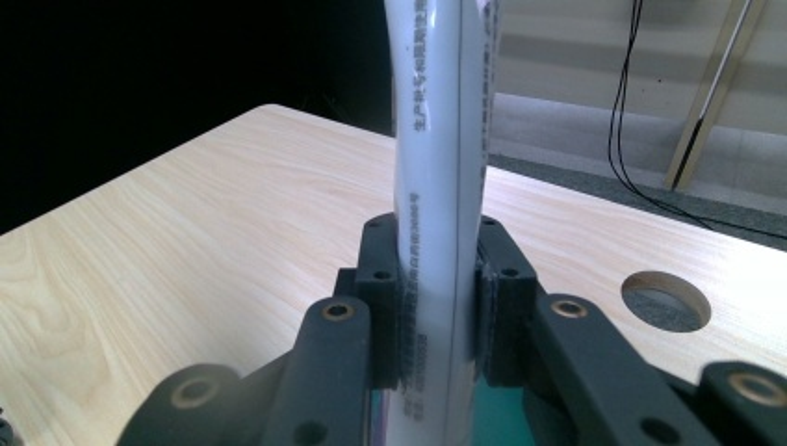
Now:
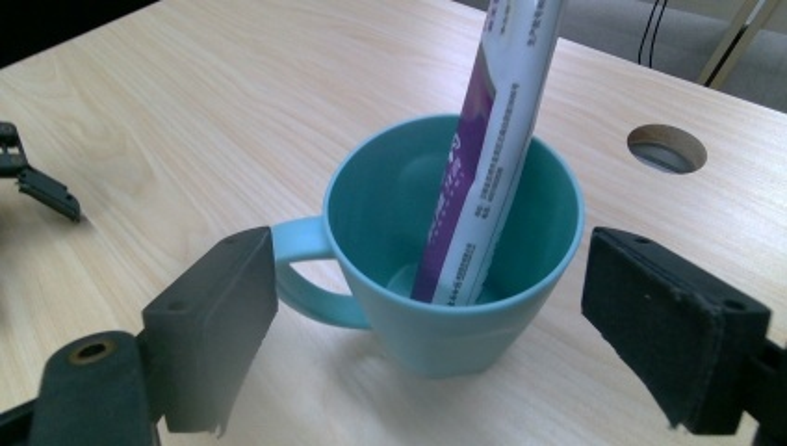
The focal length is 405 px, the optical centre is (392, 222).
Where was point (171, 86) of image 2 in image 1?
[142, 259]
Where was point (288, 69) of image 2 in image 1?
[262, 232]
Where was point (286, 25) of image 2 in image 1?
[262, 182]
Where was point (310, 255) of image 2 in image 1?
out of view
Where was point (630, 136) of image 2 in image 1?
[623, 286]
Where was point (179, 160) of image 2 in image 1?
[140, 352]
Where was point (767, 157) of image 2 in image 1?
[774, 303]
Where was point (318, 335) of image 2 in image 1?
out of view
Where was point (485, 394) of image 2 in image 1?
out of view
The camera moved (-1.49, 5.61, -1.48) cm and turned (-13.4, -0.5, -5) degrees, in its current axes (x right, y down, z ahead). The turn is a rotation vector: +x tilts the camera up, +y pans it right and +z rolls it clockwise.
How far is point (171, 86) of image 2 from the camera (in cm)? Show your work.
In image 1: (142, 259)
Lens distortion: small
Corrected for the turn = (142, 259) rotated by (13.4, 0.5, 5) degrees = (146, 142)
Parallax in y = 142 - 86 = 56 px
Pixels from centre = 142 - 222 = -80 px
Depth = (focal length * move down - pixels from centre * move ahead) / parallax = (405 * 5.61 - (-80) * (-1.48)) / 56 = (2272.05 - 118.4) / 56 = 2153.65 / 56 = 38.5 cm
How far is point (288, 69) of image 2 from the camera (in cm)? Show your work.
In image 1: (262, 232)
Lens distortion: small
Corrected for the turn = (262, 232) rotated by (13.4, 0.5, 5) degrees = (266, 125)
Parallax in y = 125 - 69 = 56 px
Pixels from centre = 125 - 222 = -97 px
Depth = (focal length * move down - pixels from centre * move ahead) / parallax = (405 * 5.61 - (-97) * (-1.48)) / 56 = (2272.05 - 143.56) / 56 = 2128.49 / 56 = 38.0 cm
